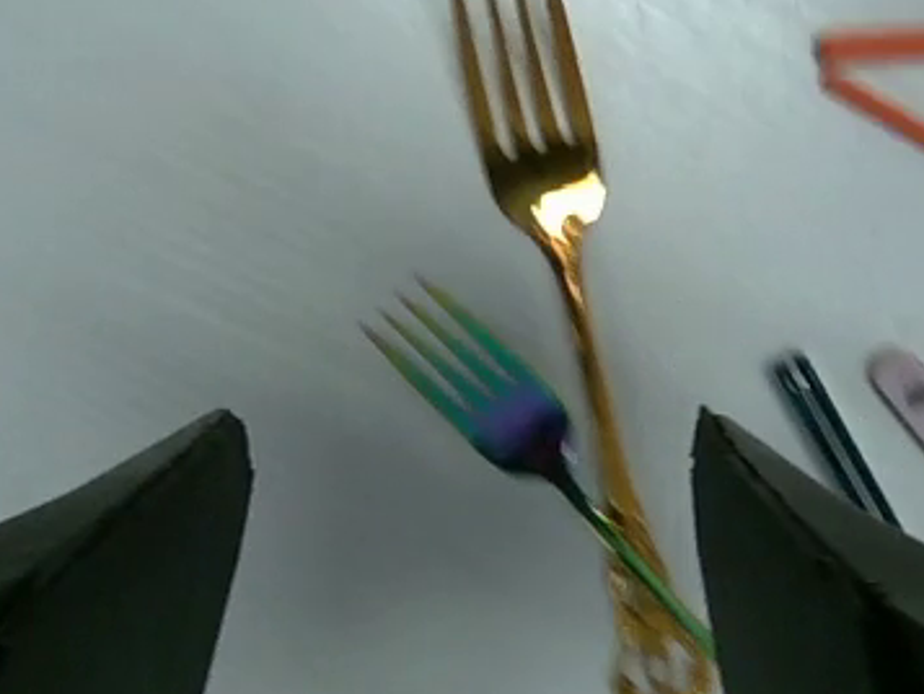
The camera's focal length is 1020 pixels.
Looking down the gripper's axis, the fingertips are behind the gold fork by 9.4 centimeters.
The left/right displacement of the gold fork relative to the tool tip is 1.4 centimeters right.
